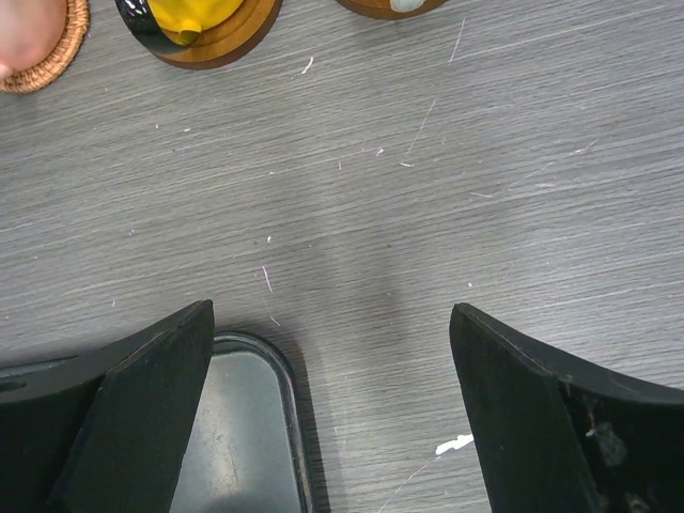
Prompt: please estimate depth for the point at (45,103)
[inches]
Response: 11.3in

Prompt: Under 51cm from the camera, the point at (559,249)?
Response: Yep

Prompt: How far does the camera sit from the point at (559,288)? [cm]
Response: 23.9cm

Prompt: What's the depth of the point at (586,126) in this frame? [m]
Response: 0.240m

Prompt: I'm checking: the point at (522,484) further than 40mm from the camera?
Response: Yep

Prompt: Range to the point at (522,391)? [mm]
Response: 91mm

